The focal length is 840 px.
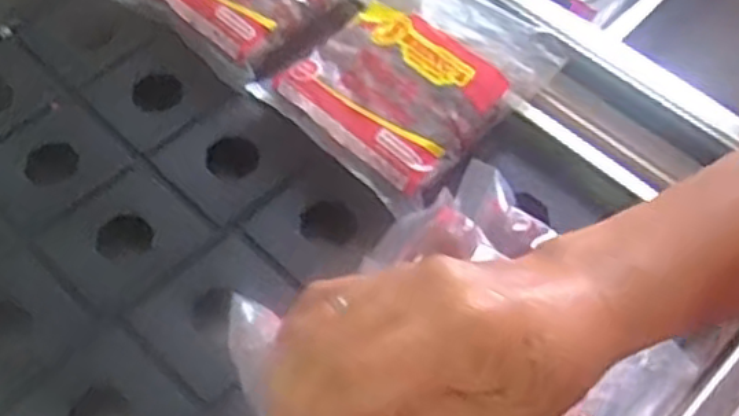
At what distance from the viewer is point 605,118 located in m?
0.577

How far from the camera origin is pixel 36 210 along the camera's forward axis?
1.755ft

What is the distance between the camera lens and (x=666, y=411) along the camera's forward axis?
1.523ft

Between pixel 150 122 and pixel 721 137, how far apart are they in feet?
1.244

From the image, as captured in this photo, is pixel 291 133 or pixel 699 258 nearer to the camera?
pixel 699 258

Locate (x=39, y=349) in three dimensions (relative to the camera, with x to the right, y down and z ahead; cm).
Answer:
(-19.7, 8.5, 48.6)

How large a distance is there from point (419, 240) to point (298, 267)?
0.389 ft

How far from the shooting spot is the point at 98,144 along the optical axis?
0.563 meters

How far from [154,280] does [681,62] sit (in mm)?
1647

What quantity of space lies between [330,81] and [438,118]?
0.255 feet

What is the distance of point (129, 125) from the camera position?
0.573 m

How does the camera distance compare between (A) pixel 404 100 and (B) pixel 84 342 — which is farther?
(A) pixel 404 100

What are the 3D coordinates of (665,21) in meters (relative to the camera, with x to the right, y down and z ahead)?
(0.623, -0.396, 1.822)

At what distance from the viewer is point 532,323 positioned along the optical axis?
26.8 cm

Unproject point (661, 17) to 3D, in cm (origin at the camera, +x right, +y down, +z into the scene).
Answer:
(61.4, -40.4, 182.0)

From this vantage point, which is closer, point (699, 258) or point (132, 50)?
point (699, 258)

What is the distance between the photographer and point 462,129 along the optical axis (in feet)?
1.785

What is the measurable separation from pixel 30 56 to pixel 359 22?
24.4 cm

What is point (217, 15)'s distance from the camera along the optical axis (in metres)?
0.592

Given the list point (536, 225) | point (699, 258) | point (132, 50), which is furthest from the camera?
point (132, 50)

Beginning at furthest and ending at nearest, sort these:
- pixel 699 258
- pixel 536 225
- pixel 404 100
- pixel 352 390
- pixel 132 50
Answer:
pixel 132 50 → pixel 404 100 → pixel 536 225 → pixel 699 258 → pixel 352 390

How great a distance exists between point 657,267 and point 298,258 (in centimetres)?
26.4

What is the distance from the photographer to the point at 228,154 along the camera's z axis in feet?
1.831
